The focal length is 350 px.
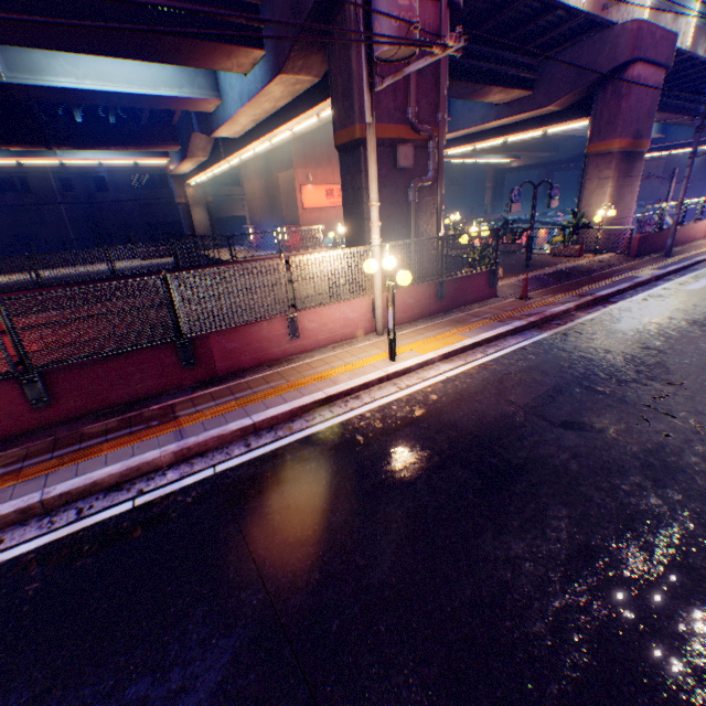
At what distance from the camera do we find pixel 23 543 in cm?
410

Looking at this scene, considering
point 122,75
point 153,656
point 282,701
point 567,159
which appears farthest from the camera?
point 567,159

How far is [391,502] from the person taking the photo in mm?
4273

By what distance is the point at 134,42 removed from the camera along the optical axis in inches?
388

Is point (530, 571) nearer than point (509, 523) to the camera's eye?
Yes

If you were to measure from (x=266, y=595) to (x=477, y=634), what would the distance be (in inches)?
74.5

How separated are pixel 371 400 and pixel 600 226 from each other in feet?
53.3

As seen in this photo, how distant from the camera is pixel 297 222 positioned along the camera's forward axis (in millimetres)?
27000

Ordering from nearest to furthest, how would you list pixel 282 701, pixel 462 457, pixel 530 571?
pixel 282 701, pixel 530 571, pixel 462 457

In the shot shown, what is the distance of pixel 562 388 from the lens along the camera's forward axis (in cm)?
646

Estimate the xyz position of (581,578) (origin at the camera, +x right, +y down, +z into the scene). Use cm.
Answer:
(212, 209, 327)

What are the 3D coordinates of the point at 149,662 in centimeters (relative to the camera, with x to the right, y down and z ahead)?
(-167, 254, 290)

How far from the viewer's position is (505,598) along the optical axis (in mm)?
3158

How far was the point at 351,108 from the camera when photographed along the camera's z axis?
9.13 metres

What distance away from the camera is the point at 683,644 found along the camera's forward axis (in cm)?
275

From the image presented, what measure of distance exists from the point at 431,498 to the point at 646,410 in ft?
13.3

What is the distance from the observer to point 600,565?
3.38m

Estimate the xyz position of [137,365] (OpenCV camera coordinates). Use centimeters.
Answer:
(-397, 23, 650)

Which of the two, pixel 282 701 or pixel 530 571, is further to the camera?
pixel 530 571

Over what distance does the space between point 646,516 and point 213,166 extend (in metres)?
27.9

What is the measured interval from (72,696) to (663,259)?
21.8 metres

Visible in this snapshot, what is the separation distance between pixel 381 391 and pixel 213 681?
15.6 ft
